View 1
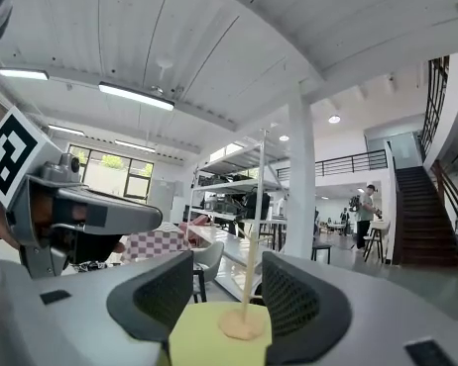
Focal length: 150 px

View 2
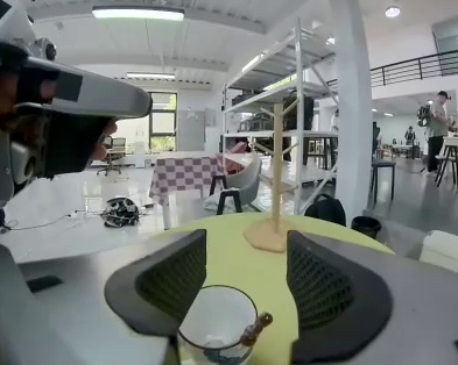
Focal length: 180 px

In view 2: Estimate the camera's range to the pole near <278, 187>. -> 1.4 ft
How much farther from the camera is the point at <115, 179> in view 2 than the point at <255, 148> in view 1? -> 7.1 ft
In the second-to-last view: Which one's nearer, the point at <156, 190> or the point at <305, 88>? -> The point at <305, 88>
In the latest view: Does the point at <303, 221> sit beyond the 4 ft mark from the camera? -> No
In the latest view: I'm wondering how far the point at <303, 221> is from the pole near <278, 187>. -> 0.6 ft
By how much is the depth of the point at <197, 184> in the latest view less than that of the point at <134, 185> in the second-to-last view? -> 10.2 ft
